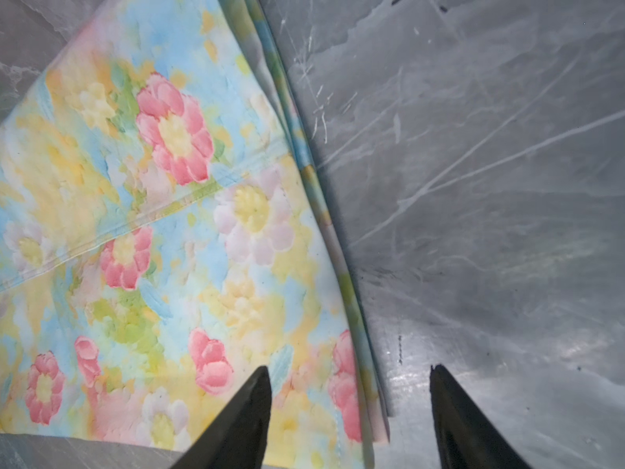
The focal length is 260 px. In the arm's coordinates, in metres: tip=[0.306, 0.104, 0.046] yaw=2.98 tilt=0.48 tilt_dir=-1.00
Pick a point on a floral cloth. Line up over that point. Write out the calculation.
Floral cloth: at (161, 279)
Where the gripper would land: (377, 334)
Gap right in the image ≈ -0.134 m
Gap up in the image ≈ 0.014 m
Image right, in the arm's axes = (cos(yaw), sin(yaw)) = (cos(2.98), sin(2.98)) = (-0.987, 0.161)
Image up, in the arm's axes = (-sin(yaw), cos(yaw)) = (-0.161, -0.987)
Move = gap right × image right + gap up × image up = -0.134 × (-0.987, 0.161) + 0.014 × (-0.161, -0.987) = (0.130, -0.035) m
New position = tip + move = (0.306, 0.104) + (0.130, -0.035) = (0.436, 0.069) m
Distance to move = √(0.130² + (-0.035)²) = 0.135 m
Lined up before moving (within 0.02 m)? 0.135 ≥ 0.02, so no
